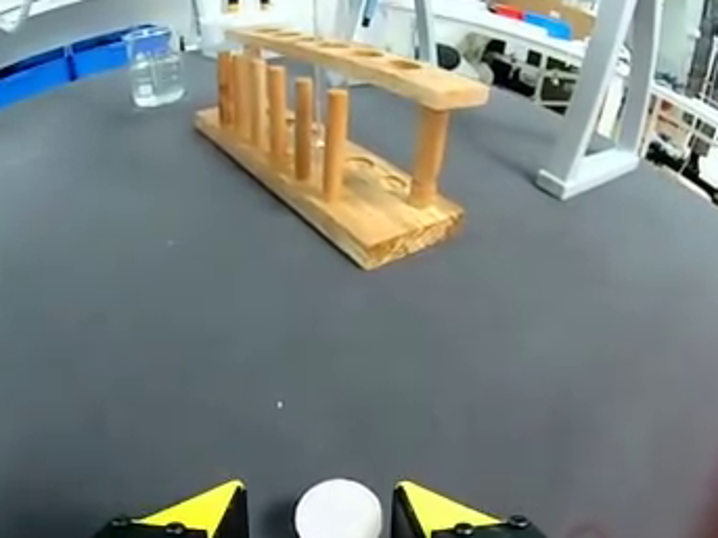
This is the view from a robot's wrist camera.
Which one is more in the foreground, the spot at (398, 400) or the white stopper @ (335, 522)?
The white stopper @ (335, 522).

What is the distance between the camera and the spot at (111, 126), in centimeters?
Roughly 37.3 centimeters.

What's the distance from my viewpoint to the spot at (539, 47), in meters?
Roughly 1.688 meters.

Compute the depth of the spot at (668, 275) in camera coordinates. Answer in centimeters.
Roughly 23.7 centimeters.

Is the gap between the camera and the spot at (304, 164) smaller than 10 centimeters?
No.

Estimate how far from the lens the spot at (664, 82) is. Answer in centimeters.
Roughly 144.7 centimeters.

